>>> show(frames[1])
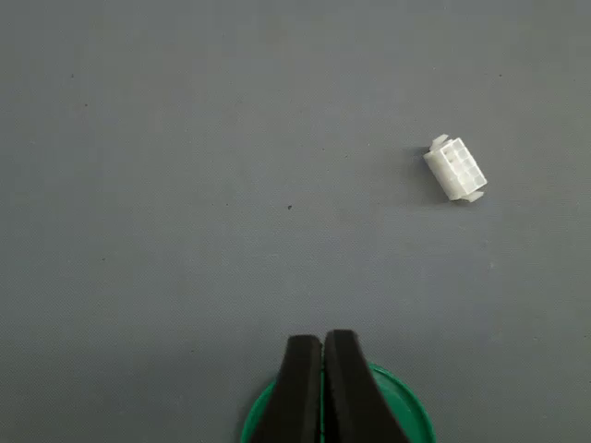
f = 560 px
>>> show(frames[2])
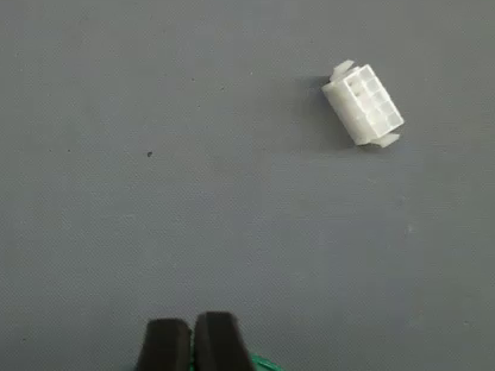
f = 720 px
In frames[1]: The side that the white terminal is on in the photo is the right.
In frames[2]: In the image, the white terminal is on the right.
